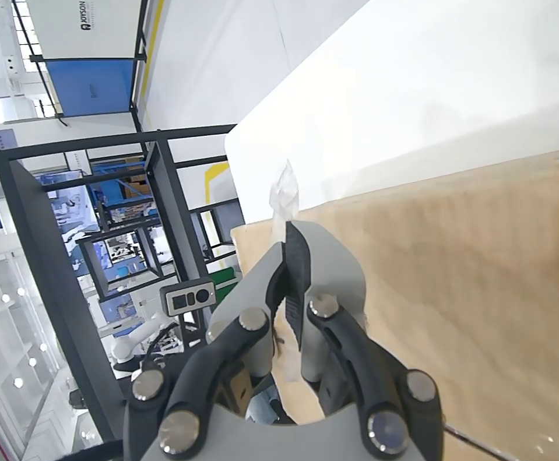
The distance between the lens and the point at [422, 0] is 223 millimetres.
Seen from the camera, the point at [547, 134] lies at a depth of 179 millimetres.
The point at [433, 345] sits 126 millimetres from the camera.
